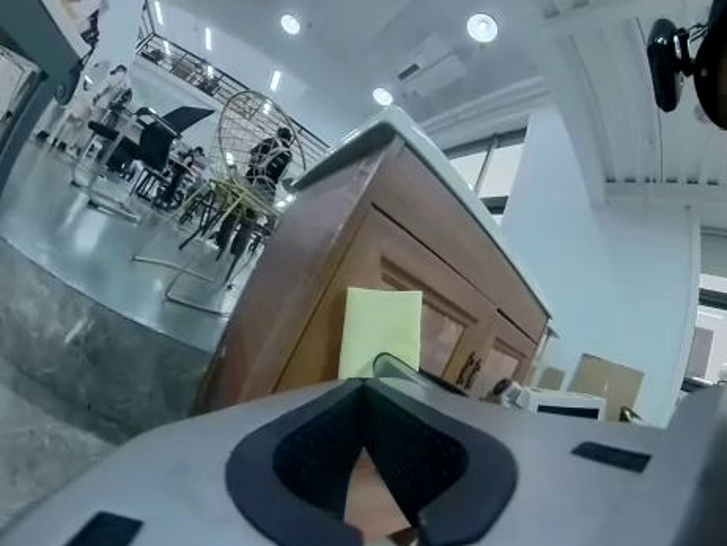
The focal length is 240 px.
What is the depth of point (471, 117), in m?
4.251
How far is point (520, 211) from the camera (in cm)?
282.0
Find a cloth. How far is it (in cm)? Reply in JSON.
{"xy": [381, 318], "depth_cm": 21.2}
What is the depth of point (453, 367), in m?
0.303
